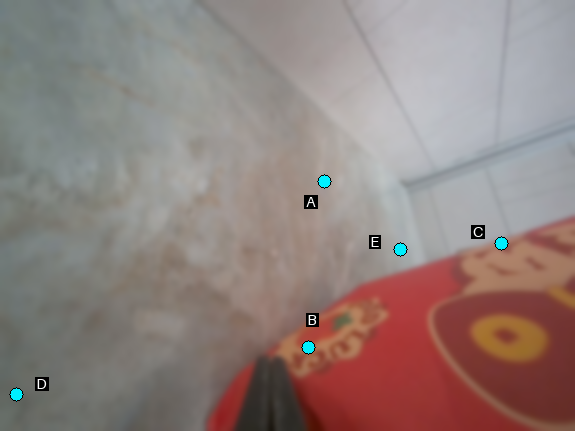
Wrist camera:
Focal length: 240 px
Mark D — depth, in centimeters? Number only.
6

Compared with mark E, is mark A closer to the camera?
Yep.

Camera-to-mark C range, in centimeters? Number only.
13

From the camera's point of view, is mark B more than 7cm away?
Yep.

